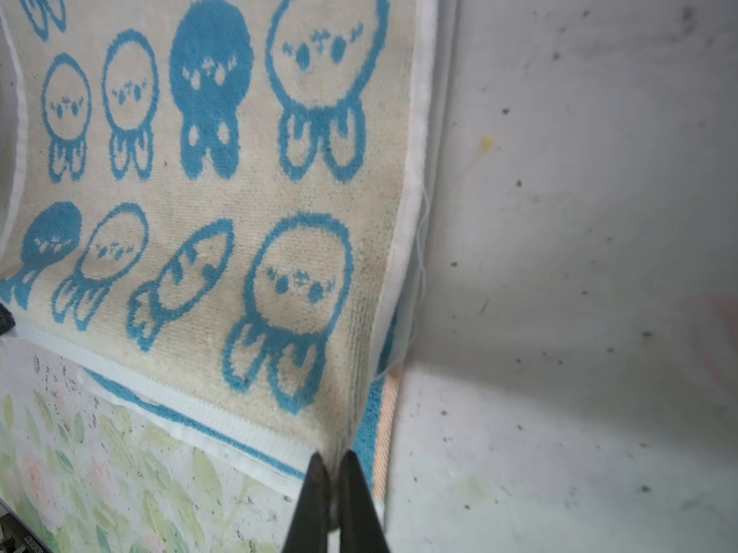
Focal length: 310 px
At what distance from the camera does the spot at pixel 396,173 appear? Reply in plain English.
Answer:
In camera coordinates, the spot at pixel 396,173 has a depth of 10.5 cm.
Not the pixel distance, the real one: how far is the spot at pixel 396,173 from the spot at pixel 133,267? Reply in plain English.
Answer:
As the crow flies, the spot at pixel 396,173 to the spot at pixel 133,267 is 13.5 cm.
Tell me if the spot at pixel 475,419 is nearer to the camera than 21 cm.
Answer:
Yes
